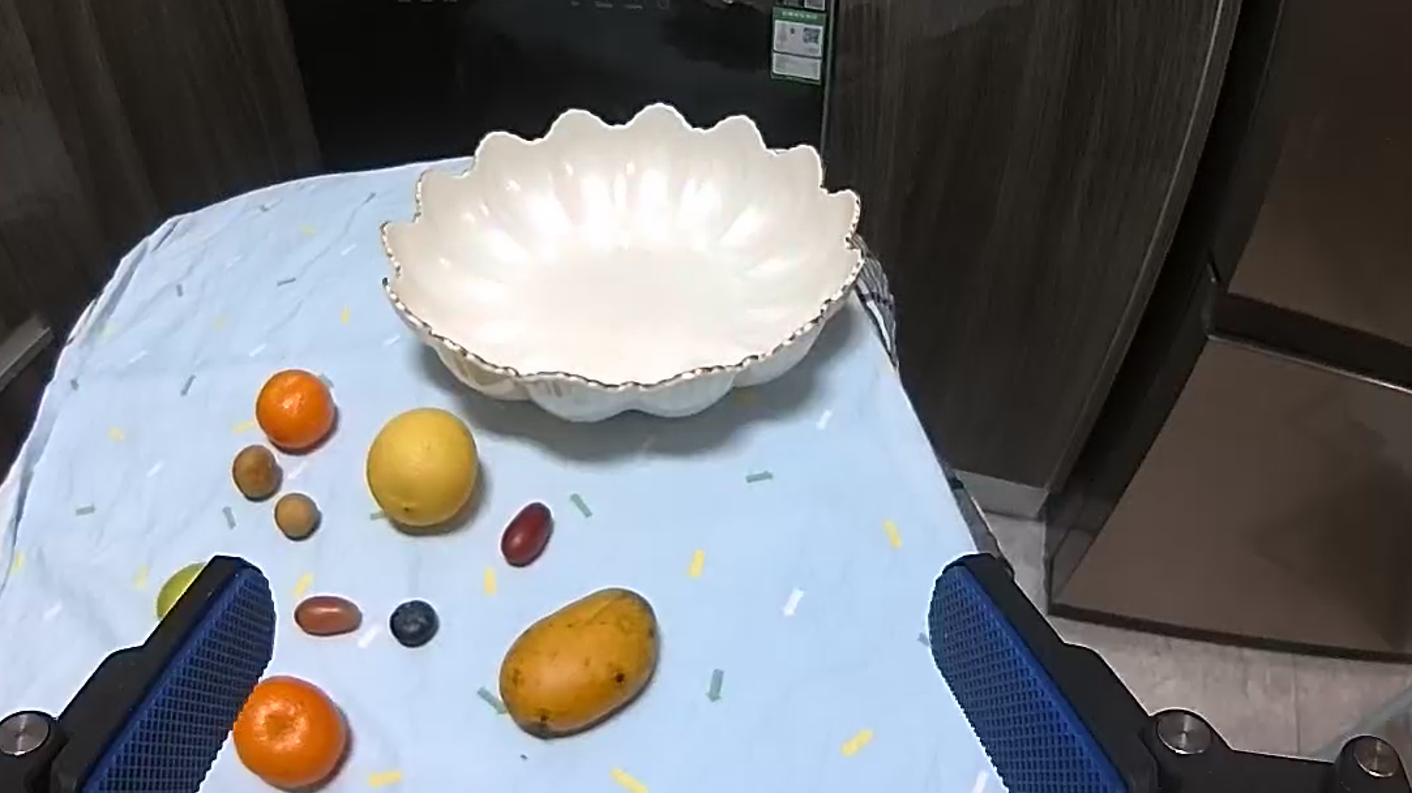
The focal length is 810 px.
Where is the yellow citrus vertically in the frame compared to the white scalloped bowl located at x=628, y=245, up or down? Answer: Down
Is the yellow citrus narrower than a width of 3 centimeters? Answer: No
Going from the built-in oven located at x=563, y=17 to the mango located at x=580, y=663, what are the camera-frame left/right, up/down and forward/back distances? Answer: Right 2.6 centimeters / down 41.2 centimeters / back 40.2 centimeters
